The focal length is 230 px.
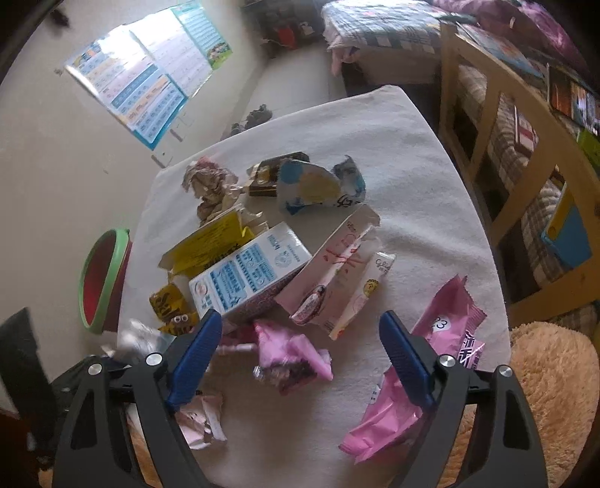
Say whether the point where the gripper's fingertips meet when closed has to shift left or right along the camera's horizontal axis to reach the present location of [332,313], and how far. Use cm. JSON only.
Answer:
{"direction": "right", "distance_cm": 2.4}

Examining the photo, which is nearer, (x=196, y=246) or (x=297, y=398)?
(x=297, y=398)

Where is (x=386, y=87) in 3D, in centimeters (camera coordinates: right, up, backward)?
(14.6, 28.0, -29.7)

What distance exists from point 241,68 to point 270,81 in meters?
0.259

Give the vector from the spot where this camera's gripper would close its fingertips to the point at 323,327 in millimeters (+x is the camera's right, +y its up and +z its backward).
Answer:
(17, -24, -50)

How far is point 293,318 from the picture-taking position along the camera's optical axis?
0.565 feet

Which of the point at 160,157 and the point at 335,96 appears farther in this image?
the point at 335,96

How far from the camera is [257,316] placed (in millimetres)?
200

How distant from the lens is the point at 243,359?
0.209 meters

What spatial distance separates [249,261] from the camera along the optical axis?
198 millimetres

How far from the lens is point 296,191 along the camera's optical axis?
0.714 feet

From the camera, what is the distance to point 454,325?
12.9cm

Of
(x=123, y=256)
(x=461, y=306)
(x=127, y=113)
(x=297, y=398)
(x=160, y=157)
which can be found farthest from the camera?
(x=160, y=157)

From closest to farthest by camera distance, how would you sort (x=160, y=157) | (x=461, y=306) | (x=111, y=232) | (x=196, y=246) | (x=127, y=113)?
(x=461, y=306) → (x=196, y=246) → (x=111, y=232) → (x=127, y=113) → (x=160, y=157)

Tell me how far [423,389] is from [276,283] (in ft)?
0.456

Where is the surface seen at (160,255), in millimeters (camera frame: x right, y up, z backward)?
(-223, -4, -319)

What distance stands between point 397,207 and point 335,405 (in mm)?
196

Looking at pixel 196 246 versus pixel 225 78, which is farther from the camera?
pixel 225 78

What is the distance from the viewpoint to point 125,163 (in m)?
0.584

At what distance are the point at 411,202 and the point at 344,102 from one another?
0.721 feet

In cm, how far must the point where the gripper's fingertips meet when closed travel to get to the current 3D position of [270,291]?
6.2

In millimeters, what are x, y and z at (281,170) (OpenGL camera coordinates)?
(-18, 76, -201)

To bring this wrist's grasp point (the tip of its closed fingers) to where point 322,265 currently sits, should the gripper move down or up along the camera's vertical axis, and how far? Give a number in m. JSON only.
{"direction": "up", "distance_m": 0.027}

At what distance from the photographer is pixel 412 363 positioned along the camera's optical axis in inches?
2.88

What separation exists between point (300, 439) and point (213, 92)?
1.480 m

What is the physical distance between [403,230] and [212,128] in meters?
1.199

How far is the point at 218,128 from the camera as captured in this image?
1.089m
